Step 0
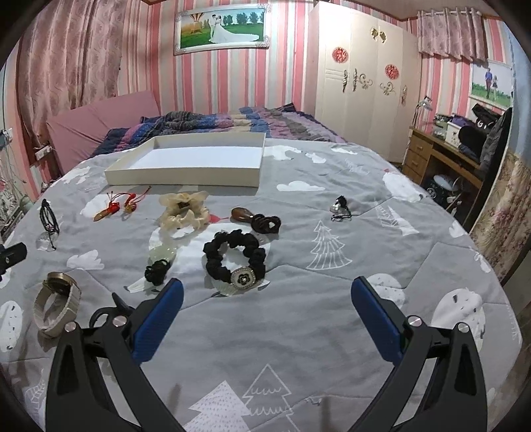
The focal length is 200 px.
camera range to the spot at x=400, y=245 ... 236 mm
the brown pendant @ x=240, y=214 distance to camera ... 266 mm
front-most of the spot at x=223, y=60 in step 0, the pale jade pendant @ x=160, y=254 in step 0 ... The pale jade pendant @ x=160, y=254 in step 0
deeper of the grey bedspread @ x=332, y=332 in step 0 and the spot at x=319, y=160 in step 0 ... The spot at x=319, y=160 in step 0
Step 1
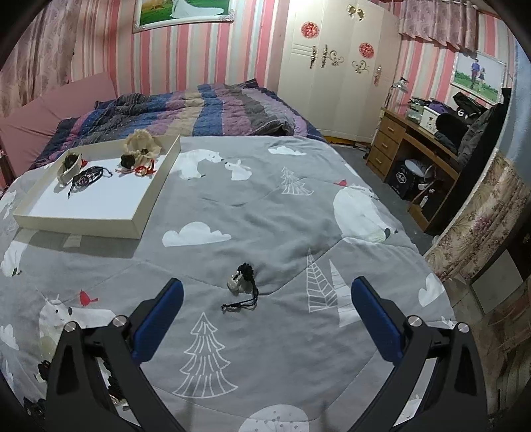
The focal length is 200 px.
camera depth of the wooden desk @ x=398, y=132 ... 1634 mm
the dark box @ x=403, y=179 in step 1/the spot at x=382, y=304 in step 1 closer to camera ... The spot at x=382, y=304 in step 1
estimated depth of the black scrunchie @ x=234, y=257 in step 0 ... 215 mm
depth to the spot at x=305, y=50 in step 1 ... 1658 mm
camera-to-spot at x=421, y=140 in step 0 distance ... 1661 mm
